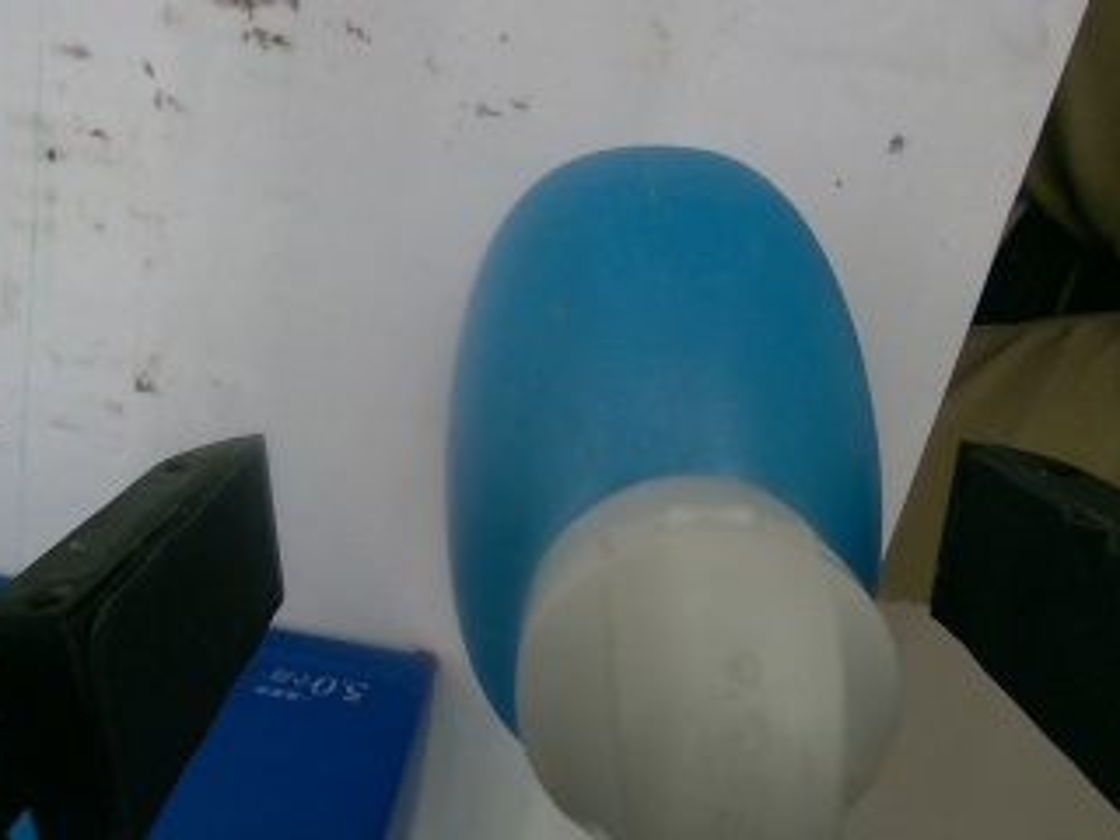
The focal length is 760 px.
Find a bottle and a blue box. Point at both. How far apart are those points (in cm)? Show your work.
Bottle: at (666, 446), depth ≈ 7.4 cm
Blue box: at (302, 764), depth ≈ 21.3 cm
Gap in the image plane ≈ 12.2 cm
Depth gap = 21.3 − 7.4 = 13.9 cm
Straight-line distance = √(gap in the image plane² + depth gap²) = √(12.2² + 13.9²) = 18.5 cm
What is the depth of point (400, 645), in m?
0.273
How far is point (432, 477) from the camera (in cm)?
25.8
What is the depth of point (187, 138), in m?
0.233
